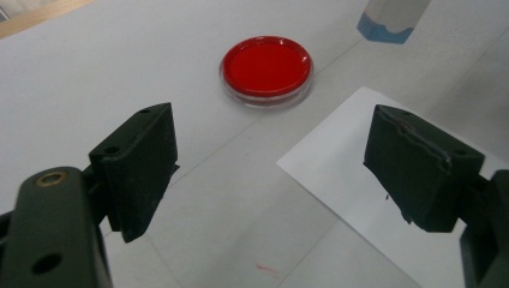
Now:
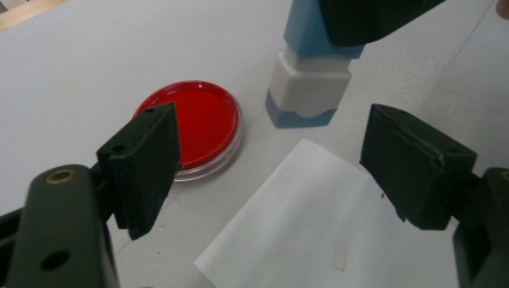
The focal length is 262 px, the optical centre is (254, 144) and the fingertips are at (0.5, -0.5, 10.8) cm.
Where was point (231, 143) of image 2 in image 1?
[304, 82]
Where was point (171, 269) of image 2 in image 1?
[257, 166]
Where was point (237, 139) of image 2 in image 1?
[307, 82]
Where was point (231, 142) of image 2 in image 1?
[304, 81]
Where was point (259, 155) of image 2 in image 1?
[325, 96]
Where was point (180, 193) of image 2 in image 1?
[262, 116]
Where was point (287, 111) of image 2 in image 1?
[379, 24]
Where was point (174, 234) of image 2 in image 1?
[259, 144]
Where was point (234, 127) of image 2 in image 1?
[306, 73]
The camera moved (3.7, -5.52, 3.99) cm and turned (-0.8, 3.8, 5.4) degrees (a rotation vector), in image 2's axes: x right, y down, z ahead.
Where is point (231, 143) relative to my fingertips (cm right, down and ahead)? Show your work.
Same point in image 1: (304, 82)
Lens distortion: small
Without the rotation = (304, 82) rotated by (0.8, -3.8, -5.4) degrees = (280, 75)
Disparity in y = 75 − 143 = -68 px
Pixels from centre = 75 − 144 = -69 px
Depth = (focal length × move down − pixels from centre × move ahead) ÷ disparity = (262 × (-5.52) − (-69) × 3.99) ÷ (-68) = (-1446.24 − (-275.31)) ÷ (-68) = -1170.93 ÷ (-68) = 17.2 cm
Right of the camera = (x − centre x) × depth ÷ focal length = (231 − 254) × 17.2 ÷ 262 = -1.5 cm
Down from the camera = (y − centre y) × depth ÷ focal length = (143 − 144) × 17.2 ÷ 262 = -0.1 cm
From the fingertips = (right, down, depth) − fingertips = (-1.5, -0.1, 17.2) − (0.5, -0.5, 10.8) = (-2.0, 0.4, 6.4) cm
Between the fingers? no
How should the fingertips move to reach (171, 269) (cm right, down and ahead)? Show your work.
Same point in image 1: (257, 166)
Lens distortion: small
Without the rotation = (257, 166) rotated by (0.8, -3.8, -5.4) degrees = (242, 163)
Disparity in y = 163 − 269 = -106 px
Pixels from centre = 163 − 144 = 19 px
Depth = (focal length × move down − pixels from centre × move ahead) ÷ disparity = (262 × (-5.52) − 19 × 3.99) ÷ (-106) = (-1446.24 − 75.81) ÷ (-106) = -1522.05 ÷ (-106) = 14.4 cm
Right of the camera = (x − centre x) × depth ÷ focal length = (171 − 254) × 14.4 ÷ 262 = -4.6 cm
Down from the camera = (y − centre y) × depth ÷ focal length = (269 − 144) × 14.4 ÷ 262 = 6.9 cm
From the fingertips = (right, down, depth) − fingertips = (-4.6, 6.9, 14.4) − (0.5, -0.5, 10.8) = (-5.1, 7.4, 3.6) cm
Between the fingers? no
